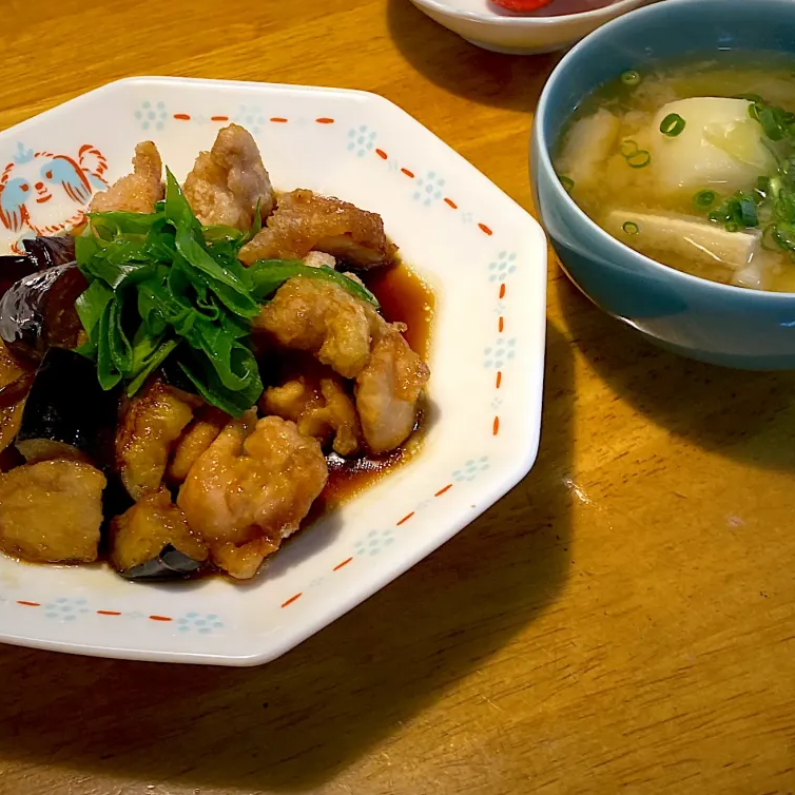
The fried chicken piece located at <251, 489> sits 16 in from the camera.
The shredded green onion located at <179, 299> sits 17 in from the camera.
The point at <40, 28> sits 23 in from the camera.
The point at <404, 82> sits 22 in from the camera.
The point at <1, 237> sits 19 in from the camera.
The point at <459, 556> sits 16 in from the camera.
